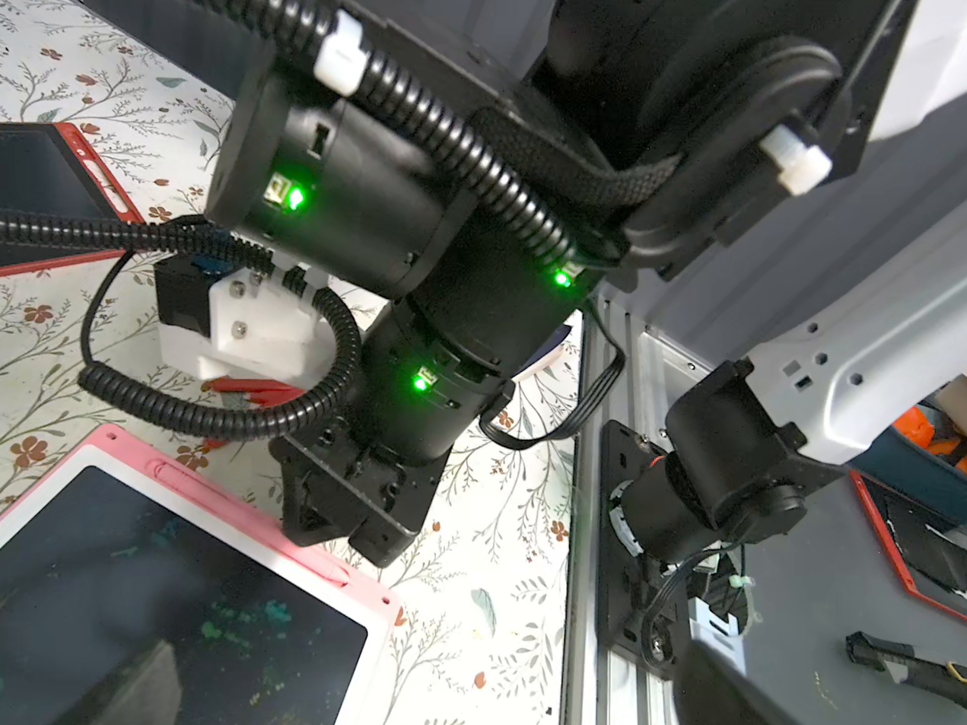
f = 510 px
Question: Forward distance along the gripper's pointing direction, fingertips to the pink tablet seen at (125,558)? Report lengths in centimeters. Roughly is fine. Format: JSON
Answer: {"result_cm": 12}

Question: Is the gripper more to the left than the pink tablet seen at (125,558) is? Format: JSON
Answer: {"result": false}

